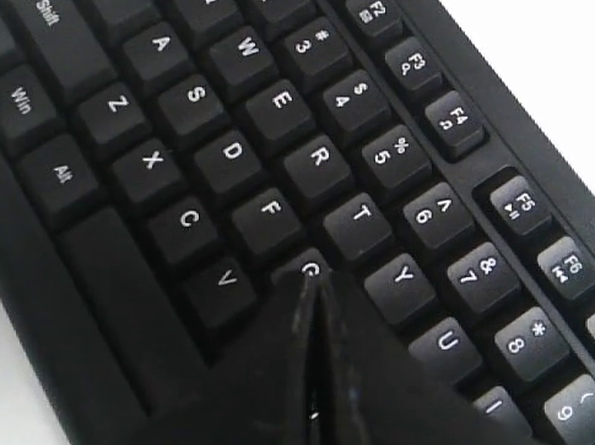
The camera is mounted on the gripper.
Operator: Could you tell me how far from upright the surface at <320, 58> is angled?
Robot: approximately 88°
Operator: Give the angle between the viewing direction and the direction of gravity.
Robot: approximately 11°
